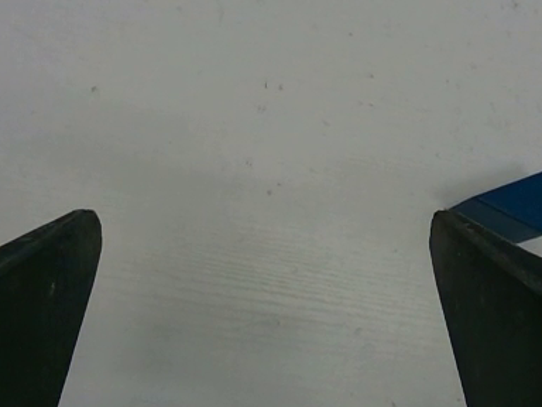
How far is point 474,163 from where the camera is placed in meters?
0.298

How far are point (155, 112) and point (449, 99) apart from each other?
16.2cm

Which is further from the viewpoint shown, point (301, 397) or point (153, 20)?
point (153, 20)

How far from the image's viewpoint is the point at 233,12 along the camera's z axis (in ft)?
0.977

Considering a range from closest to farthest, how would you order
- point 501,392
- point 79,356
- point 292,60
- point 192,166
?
point 501,392 < point 79,356 < point 192,166 < point 292,60

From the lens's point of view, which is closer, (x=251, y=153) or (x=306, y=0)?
(x=251, y=153)

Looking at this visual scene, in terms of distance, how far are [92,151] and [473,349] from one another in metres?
0.204

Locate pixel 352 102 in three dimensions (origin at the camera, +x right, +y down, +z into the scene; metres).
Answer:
(0.044, -0.055, 0.295)

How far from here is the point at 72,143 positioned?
10.48 inches

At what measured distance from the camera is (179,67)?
0.934 ft

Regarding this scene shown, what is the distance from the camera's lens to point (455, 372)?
267 millimetres

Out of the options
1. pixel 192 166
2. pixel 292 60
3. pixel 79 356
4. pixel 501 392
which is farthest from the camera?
pixel 292 60

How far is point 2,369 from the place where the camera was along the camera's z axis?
10.2 centimetres

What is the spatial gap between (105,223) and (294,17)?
0.152m

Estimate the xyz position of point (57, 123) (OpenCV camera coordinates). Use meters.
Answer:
(-0.104, -0.039, 0.267)

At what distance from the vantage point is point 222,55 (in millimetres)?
290

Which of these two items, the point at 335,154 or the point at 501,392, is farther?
the point at 335,154

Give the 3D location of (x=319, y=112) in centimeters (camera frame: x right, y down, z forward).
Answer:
(2.6, -4.9, 29.0)

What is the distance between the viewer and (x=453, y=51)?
1.030 ft

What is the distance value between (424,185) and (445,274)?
155 mm

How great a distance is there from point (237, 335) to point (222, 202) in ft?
0.205

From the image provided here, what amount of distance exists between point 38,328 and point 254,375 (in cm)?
15.1

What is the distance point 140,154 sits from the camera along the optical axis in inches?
10.63
